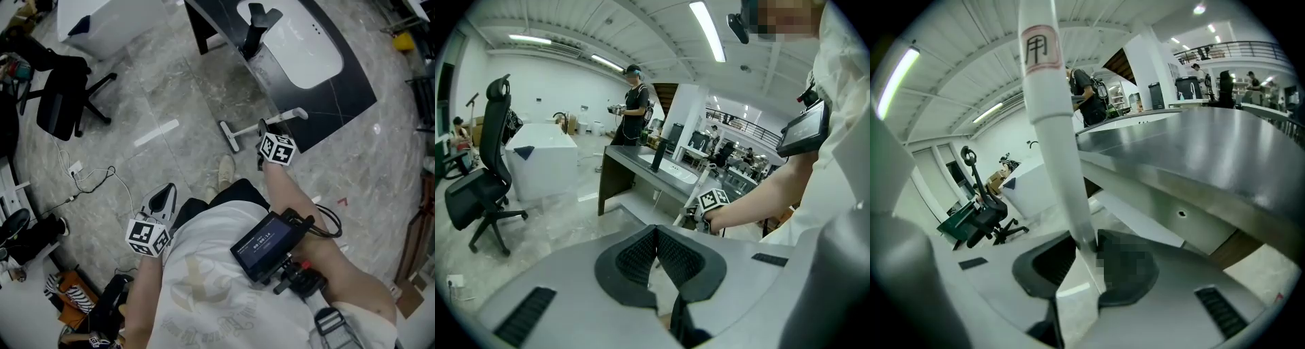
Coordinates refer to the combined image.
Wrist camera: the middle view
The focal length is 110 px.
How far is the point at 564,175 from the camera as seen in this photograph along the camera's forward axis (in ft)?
3.352

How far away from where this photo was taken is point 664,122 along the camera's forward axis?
418.0 cm

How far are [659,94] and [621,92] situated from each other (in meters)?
1.638

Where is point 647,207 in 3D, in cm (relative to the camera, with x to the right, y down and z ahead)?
(-5.6, 33.8, 109.2)

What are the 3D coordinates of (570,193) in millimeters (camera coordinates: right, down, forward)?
(-994, 241, 1113)

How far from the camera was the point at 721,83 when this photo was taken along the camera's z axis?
1954 mm

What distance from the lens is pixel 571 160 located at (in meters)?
1.015

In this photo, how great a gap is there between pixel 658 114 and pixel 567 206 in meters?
5.386

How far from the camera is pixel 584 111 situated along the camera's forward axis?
331.9 cm

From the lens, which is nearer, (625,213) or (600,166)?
(625,213)

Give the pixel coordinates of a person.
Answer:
[636, 111]

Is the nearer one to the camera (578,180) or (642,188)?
(642,188)

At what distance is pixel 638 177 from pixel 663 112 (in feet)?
15.353

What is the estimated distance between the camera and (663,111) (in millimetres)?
4878

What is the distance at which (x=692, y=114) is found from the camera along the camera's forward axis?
2.545m

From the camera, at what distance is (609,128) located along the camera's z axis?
446.3 cm

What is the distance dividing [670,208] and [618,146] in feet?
2.530

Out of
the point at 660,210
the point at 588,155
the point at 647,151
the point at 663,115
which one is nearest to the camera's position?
the point at 647,151
